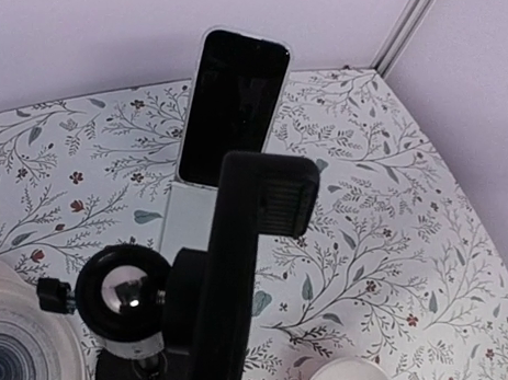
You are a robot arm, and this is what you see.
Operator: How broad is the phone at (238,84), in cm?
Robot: 7.0 cm
